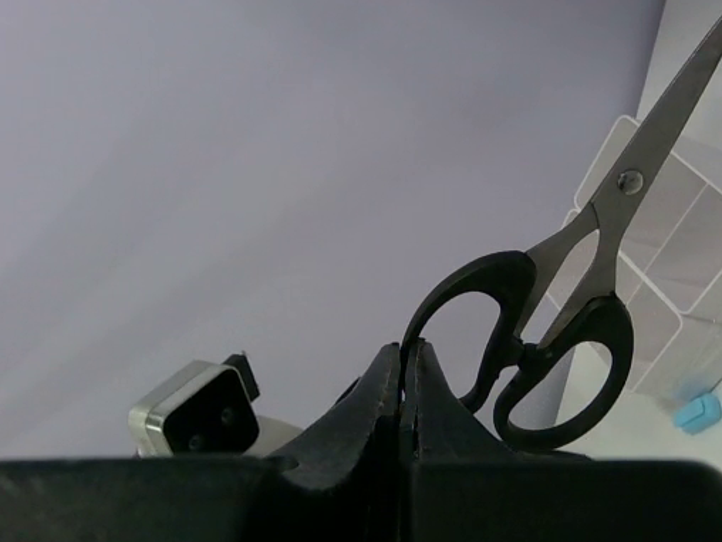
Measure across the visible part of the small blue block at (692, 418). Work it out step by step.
Physical span: about 4.3 cm
Edge pixels: (677, 427), (719, 403)
Apparent span = sqrt((719 - 677)^2 + (427 - 403)^2) = 48 px
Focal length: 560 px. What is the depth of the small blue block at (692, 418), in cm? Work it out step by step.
Depth = focal length * physical span / apparent span = 560 * 4.3 / 48 = 50.2 cm
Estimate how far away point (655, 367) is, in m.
0.47
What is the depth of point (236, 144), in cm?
68.3
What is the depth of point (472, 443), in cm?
8.3
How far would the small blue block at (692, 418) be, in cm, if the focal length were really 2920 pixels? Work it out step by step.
Depth = focal length * physical span / apparent span = 2920 * 4.3 / 48 = 261.6 cm
